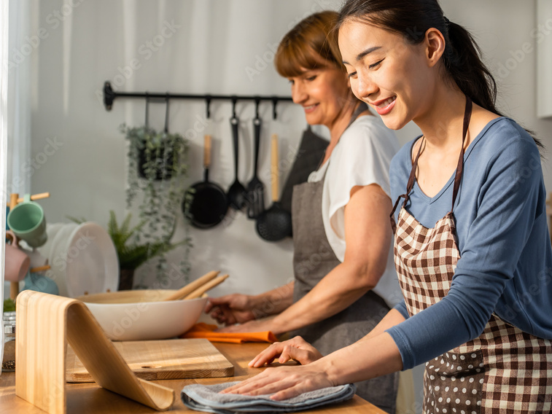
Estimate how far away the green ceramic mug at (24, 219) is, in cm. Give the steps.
Opposite edges: (13, 207), (45, 242)
True span ≈ 10.0 cm
Apparent span = √((45 - 13)² + (242 - 207)²) = 47 px
Focal length ≈ 620 px
Depth = focal length × true span / apparent span = 620 × 10.0 / 47 = 131.9 cm
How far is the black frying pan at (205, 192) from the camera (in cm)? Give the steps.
Opposite edges: (210, 136), (184, 214)
True span ≈ 28.8 cm
Apparent span = √((210 - 184)² + (214 - 136)²) = 82 px
Depth = focal length × true span / apparent span = 620 × 28.8 / 82 = 217.8 cm
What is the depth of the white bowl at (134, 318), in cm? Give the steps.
Opposite edges: (85, 304), (207, 299)
True span ≈ 25.1 cm
Apparent span = √((207 - 85)² + (304 - 299)²) = 122 px
Depth = focal length × true span / apparent span = 620 × 25.1 / 122 = 127.6 cm
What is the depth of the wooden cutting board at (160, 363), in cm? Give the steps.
Opposite edges: (66, 363), (225, 357)
True span ≈ 26.2 cm
Apparent span = √((225 - 66)² + (363 - 357)²) = 159 px
Depth = focal length × true span / apparent span = 620 × 26.2 / 159 = 102.2 cm
